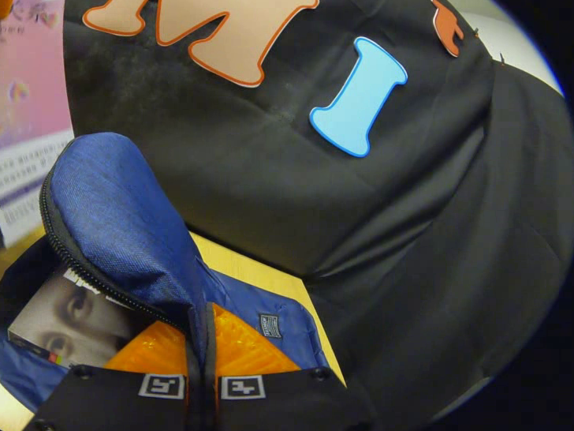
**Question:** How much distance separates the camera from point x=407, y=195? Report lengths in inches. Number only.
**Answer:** 25.7

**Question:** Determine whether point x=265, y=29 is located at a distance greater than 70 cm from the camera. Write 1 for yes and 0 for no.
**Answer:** 0

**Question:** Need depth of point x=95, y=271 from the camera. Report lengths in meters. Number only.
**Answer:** 0.081

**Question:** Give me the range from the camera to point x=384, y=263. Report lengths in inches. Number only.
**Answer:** 30.5

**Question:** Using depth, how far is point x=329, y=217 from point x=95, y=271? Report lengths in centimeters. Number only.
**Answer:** 55.2

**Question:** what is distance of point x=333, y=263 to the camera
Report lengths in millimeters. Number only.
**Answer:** 695

